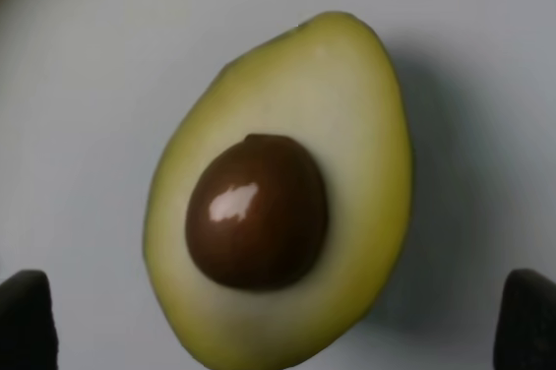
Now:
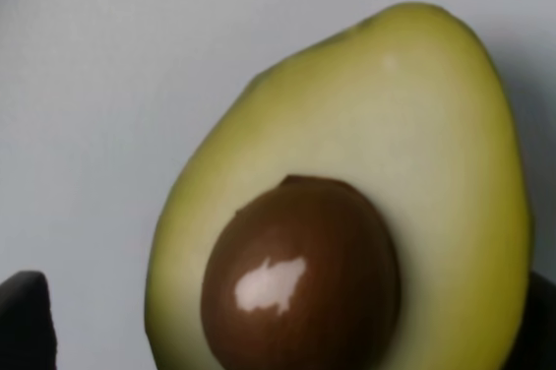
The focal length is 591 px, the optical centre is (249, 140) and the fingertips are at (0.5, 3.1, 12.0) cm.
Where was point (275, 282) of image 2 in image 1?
[236, 200]
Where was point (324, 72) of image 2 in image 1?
[273, 60]
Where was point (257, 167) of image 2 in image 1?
[226, 130]
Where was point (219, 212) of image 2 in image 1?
[199, 163]
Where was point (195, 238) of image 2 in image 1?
[181, 183]
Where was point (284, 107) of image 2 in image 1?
[245, 87]
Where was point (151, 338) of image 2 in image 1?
[146, 261]
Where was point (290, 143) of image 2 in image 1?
[250, 112]
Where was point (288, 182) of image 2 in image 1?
[248, 138]
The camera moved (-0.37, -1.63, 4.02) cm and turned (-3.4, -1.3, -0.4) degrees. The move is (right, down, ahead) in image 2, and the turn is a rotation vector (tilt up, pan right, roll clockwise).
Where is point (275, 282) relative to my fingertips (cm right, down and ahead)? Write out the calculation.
Match in image 1: (236, 200)
Lens distortion: small
Corrected for the turn = (236, 200) rotated by (3.4, 1.3, 0.4) degrees = (249, 165)
Disparity in y = 165 - 282 = -117 px
Pixels from centre = 165 - 140 = 25 px
Depth = (focal length · move down - pixels from centre · move ahead) / disparity = (591 · (-1.63) - 25 · 4.02) / (-117) = (-963.33 - 100.5) / (-117) = -1063.83 / (-117) = 9.1 cm
Right of the camera = (x - centre x) · depth / focal length = (275 - 249) · 9.1 / 591 = 0.4 cm
Down from the camera = (y - centre y) · depth / focal length = (282 - 140) · 9.1 / 591 = 2.2 cm
From the fingertips = (right, down, depth) - fingertips = (0.4, 2.2, 9.1) - (0.5, 3.1, 12.0) = (-0.1, -0.9, -2.9) cm
Between the fingers? no
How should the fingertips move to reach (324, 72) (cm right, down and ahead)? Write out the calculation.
Match in image 1: (273, 60)
Lens distortion: small
Corrected for the turn = (273, 60) rotated by (3.4, 1.3, 0.4) degrees = (287, 24)
Disparity in y = 24 - 72 = -48 px
Pixels from centre = 24 - 140 = -116 px
Depth = (focal length · move down - pixels from centre · move ahead) / disparity = (591 · (-1.63) - (-116) · 4.02) / (-48) = (-963.33 - (-466.32)) / (-48) = -497.01 / (-48) = 10.4 cm
Right of the camera = (x - centre x) · depth / focal length = (324 - 249) · 10.4 / 591 = 1.3 cm
Down from the camera = (y - centre y) · depth / focal length = (72 - 140) · 10.4 / 591 = -1.2 cm
From the fingertips = (right, down, depth) - fingertips = (1.3, -1.2, 10.4) - (0.5, 3.1, 12.0) = (0.8, -4.3, -1.6) cm
Between the fingers? no
